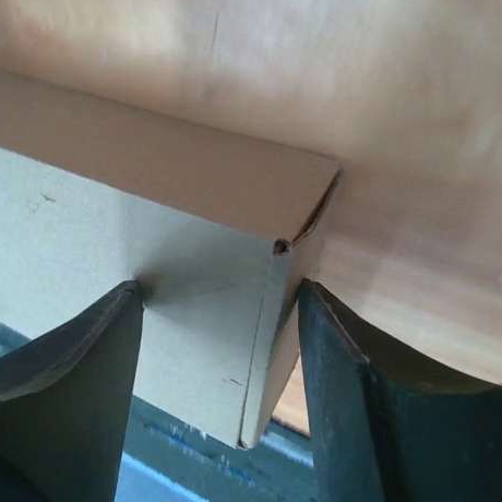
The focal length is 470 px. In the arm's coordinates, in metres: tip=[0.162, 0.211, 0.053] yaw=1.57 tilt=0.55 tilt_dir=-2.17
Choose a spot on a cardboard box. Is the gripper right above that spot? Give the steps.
Cardboard box: pixel (72, 193)
Spot straight below the gripper: (198, 294)
Offset right in the picture ≈ -0.036 m
Offset up in the picture ≈ 0.032 m
Picture right, in the arm's axes = (cos(yaw), sin(yaw)) = (cos(1.57), sin(1.57)) = (0.001, 1.000)
Picture up, in the arm's axes = (-sin(yaw), cos(yaw)) = (-1.000, 0.001)
Move = offset right · picture right + offset up · picture up = -0.036 · (0.001, 1.000) + 0.032 · (-1.000, 0.001) = (-0.032, -0.036) m
New position = tip + move = (0.162, 0.211) + (-0.032, -0.036) = (0.130, 0.175) m
Distance to move = √((-0.032)² + (-0.036)²) = 0.048 m
Lined up (within 0.02 m)? 0.048 ≥ 0.02, so no
